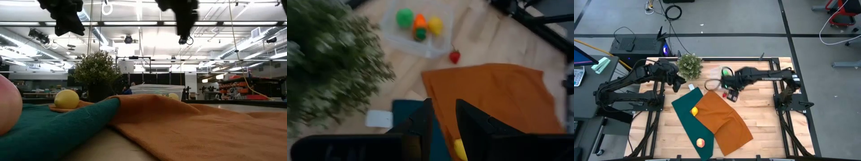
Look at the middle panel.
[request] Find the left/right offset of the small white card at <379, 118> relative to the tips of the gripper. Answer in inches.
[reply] Probably 4.8 in left.
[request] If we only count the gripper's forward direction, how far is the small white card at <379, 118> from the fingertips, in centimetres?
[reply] Looks like 16.5 cm.
